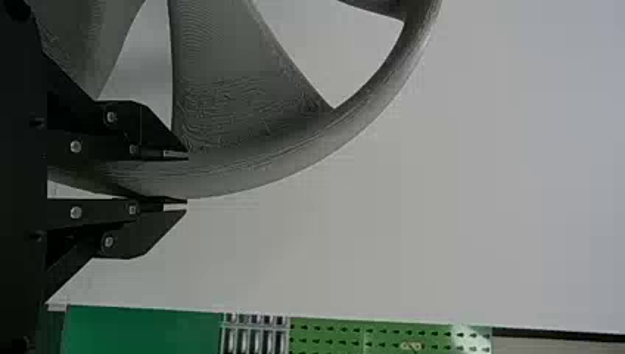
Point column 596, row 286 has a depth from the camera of 359 mm.
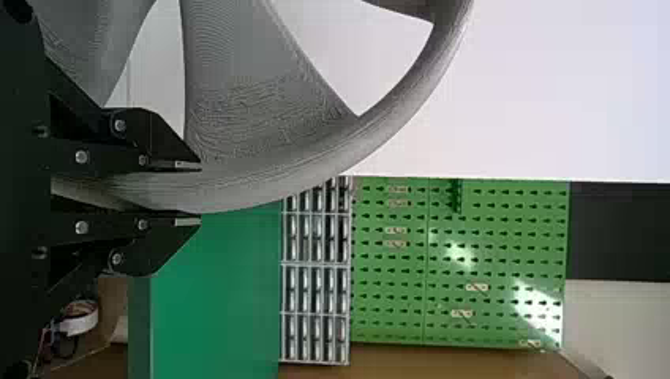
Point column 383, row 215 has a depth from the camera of 1239 mm.
